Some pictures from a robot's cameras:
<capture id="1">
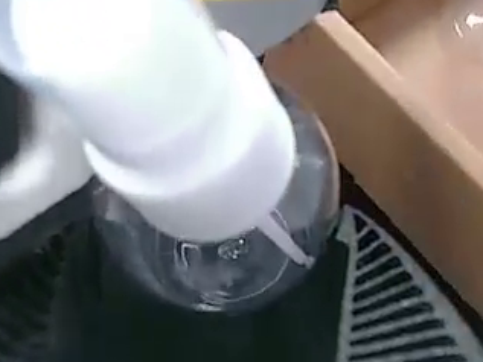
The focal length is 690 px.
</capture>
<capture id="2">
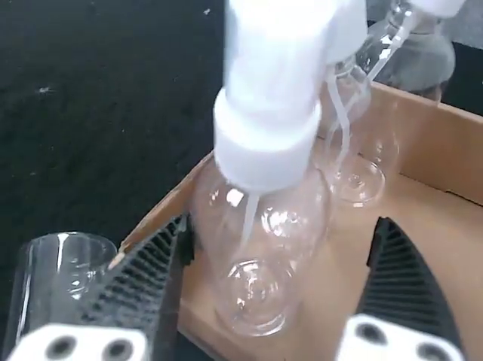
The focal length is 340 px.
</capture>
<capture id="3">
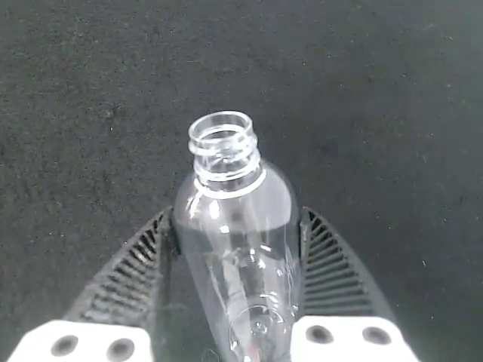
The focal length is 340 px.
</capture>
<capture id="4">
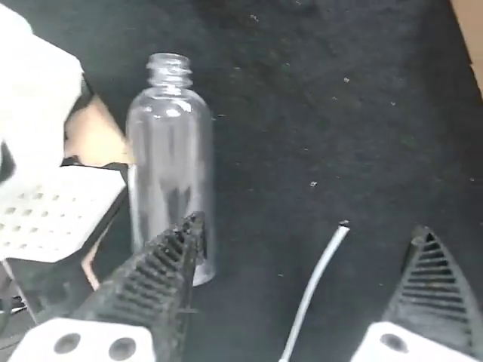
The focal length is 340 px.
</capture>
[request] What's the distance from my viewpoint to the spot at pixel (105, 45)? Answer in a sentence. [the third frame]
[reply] The depth is 251 millimetres.
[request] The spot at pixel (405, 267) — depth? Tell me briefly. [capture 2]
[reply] 101 millimetres.
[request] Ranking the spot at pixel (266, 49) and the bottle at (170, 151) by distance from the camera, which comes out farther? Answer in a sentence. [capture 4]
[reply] The spot at pixel (266, 49), it's more distant.
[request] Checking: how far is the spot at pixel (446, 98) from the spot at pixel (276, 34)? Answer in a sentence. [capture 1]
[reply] I get 136 millimetres.
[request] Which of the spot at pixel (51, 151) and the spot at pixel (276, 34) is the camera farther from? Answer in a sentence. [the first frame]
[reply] The spot at pixel (276, 34) sits farther back.
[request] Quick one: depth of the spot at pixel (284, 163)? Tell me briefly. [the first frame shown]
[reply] Somewhere near 103 millimetres.
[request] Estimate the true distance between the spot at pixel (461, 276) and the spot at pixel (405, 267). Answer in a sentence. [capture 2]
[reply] I get 93 millimetres.
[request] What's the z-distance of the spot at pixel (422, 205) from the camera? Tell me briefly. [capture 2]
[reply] 191 millimetres, roughly.
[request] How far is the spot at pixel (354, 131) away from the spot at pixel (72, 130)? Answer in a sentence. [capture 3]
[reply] My estimate is 195 millimetres.
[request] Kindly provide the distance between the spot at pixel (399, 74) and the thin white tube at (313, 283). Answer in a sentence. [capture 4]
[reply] It comes to 123 millimetres.
